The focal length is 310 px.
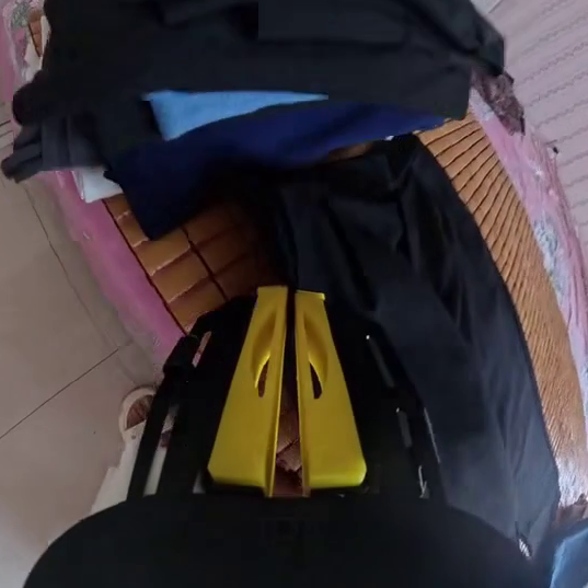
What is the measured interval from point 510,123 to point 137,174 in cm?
126.2

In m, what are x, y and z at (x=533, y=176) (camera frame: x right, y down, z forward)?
(0.930, -0.449, 0.929)

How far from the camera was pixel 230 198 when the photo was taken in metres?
0.253

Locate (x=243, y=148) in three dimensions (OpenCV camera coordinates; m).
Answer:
(-0.038, -0.110, 0.217)

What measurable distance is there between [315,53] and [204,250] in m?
0.161

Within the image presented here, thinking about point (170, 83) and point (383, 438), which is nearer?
point (383, 438)

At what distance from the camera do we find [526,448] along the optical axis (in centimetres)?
46.7

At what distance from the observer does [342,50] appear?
14.1 centimetres

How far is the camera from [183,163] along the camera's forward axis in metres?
0.197

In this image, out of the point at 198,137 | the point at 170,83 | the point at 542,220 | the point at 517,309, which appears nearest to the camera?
the point at 170,83

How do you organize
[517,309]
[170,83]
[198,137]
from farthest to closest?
[517,309] → [198,137] → [170,83]

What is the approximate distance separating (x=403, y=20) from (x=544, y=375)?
80.3cm

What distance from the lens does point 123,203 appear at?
213 millimetres

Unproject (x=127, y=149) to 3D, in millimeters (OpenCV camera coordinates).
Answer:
(-100, -86, 158)

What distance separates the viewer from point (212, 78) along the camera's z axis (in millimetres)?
129

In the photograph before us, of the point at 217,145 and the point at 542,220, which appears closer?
the point at 217,145

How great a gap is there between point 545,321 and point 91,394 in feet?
3.866

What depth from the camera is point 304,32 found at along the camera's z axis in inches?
4.84

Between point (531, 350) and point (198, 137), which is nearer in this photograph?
point (198, 137)

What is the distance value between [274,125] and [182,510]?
0.234m

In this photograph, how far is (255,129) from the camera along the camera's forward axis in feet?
0.678

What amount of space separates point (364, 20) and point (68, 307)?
32.98 inches

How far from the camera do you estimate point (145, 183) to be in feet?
0.615
